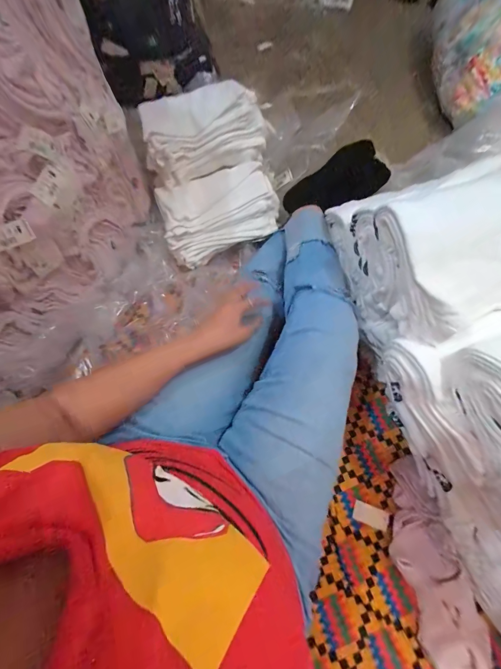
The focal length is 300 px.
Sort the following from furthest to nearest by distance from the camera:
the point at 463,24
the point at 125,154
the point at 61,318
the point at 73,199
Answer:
1. the point at 463,24
2. the point at 125,154
3. the point at 61,318
4. the point at 73,199

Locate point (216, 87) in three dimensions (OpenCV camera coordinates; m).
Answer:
(-0.072, -0.520, 0.624)

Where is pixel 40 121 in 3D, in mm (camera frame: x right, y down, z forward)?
(-292, -295, 411)

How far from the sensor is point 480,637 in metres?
0.436

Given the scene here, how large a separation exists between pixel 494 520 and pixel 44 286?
78.5 cm

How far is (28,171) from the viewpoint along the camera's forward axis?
1.420ft

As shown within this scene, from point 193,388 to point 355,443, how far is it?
32.8 cm

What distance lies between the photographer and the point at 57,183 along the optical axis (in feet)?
1.474

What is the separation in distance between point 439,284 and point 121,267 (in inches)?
22.68

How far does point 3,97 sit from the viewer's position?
15.11 inches

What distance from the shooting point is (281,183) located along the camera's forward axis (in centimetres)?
70.7

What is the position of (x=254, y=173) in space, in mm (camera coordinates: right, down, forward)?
(9, -341, 625)

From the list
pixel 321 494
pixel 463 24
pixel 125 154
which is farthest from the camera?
pixel 463 24

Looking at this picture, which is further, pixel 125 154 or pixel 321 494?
pixel 125 154

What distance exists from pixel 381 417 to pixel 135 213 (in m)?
0.687

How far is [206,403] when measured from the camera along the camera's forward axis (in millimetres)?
438

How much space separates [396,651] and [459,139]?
1026 millimetres

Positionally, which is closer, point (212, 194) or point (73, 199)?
point (73, 199)

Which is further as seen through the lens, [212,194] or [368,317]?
[212,194]

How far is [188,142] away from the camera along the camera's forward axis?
0.624 meters

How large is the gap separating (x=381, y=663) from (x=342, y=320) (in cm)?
50.2

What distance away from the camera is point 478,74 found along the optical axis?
30.56 inches

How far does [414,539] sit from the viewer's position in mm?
476
